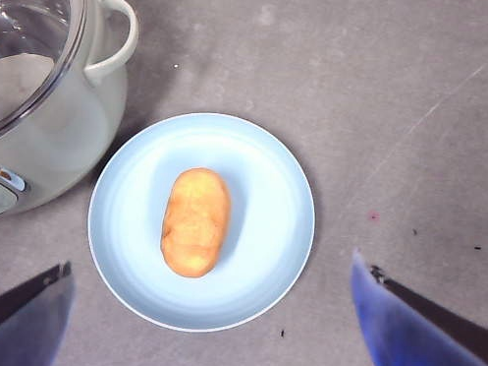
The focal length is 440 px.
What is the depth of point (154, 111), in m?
0.459
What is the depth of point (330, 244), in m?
0.403
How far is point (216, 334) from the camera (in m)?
0.380
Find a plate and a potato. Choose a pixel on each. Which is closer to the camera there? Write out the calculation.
Plate: at (270, 190), depth ≈ 41.6 cm
Potato: at (194, 221), depth ≈ 35.5 cm
Comparison: 35.5 < 41.6
Closer to the camera: potato
